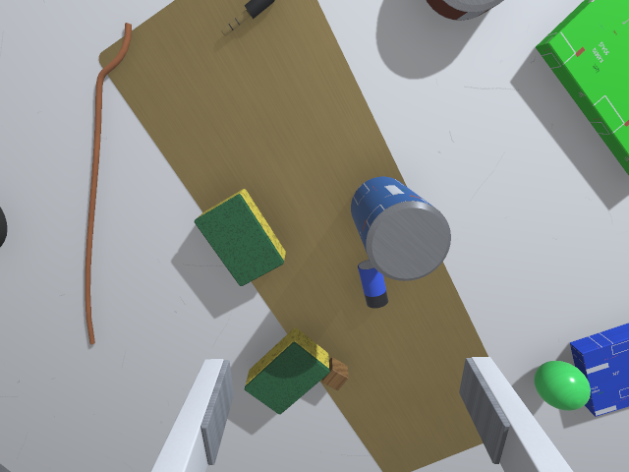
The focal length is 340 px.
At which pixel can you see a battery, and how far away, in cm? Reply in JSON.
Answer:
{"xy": [372, 285], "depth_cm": 38.2}

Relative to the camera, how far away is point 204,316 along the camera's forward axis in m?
0.424

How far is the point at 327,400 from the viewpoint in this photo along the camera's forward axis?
1.535ft

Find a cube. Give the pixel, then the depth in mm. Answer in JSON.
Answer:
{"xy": [336, 374], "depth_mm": 423}

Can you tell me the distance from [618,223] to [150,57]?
1.730ft

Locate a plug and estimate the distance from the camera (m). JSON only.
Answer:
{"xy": [251, 11], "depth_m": 0.308}

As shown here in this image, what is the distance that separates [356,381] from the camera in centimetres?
45.7

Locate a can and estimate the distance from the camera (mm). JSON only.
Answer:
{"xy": [399, 229], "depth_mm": 260}

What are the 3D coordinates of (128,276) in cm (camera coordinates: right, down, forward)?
(-22.0, 4.8, 40.6)

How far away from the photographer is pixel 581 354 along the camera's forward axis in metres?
0.421

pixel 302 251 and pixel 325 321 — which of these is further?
pixel 325 321

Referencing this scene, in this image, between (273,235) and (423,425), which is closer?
(273,235)

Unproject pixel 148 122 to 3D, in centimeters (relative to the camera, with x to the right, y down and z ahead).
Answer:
(-16.8, -11.5, 35.0)

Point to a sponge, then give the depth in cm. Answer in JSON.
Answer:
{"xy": [241, 238], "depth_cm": 35.6}

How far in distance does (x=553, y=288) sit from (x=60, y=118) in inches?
22.78

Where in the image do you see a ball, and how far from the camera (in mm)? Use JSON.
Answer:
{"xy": [562, 385], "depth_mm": 403}

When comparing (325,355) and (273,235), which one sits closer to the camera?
(273,235)

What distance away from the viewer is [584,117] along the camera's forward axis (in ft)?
1.152

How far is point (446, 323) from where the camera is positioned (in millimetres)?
428

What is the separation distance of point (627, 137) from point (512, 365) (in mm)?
293

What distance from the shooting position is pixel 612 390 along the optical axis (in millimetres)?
437

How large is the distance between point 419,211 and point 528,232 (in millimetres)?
214

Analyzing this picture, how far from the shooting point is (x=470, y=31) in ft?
1.068
